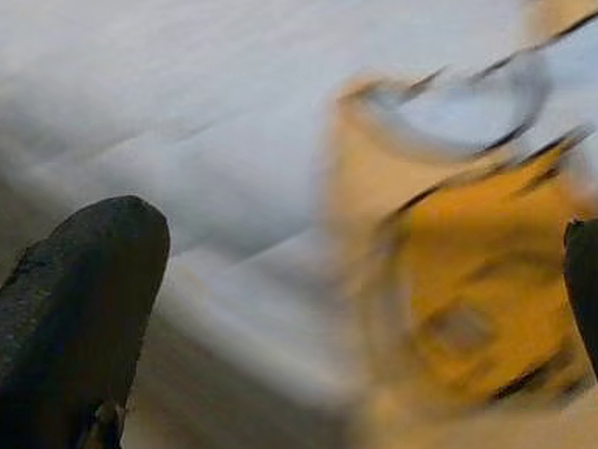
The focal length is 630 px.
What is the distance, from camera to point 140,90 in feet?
1.846

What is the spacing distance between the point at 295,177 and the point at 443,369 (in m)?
0.174

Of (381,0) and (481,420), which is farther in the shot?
(381,0)

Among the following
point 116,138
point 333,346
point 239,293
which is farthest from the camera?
point 116,138

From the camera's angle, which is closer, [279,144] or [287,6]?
[279,144]

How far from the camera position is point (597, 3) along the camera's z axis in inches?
16.10

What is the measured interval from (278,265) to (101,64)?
0.307 metres

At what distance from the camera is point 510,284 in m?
0.305

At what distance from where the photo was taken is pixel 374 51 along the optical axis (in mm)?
496

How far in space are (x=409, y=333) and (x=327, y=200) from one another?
0.348 feet

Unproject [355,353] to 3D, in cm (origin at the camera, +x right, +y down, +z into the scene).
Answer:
(3.2, 7.3, 36.1)

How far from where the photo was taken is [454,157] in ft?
1.180

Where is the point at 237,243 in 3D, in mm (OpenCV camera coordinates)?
(-44, 14, 467)

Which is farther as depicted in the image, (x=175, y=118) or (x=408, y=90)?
(x=175, y=118)

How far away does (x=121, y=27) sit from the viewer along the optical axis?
2.154ft

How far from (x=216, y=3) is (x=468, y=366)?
480mm

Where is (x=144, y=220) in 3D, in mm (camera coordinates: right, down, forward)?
(-23, -1, 97)

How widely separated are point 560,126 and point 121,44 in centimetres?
44.9

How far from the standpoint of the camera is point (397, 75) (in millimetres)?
457

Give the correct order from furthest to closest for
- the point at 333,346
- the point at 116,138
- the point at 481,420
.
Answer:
1. the point at 116,138
2. the point at 333,346
3. the point at 481,420

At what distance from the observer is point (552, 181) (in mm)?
316

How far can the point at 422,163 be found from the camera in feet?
1.200

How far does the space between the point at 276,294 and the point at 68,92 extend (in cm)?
31.9
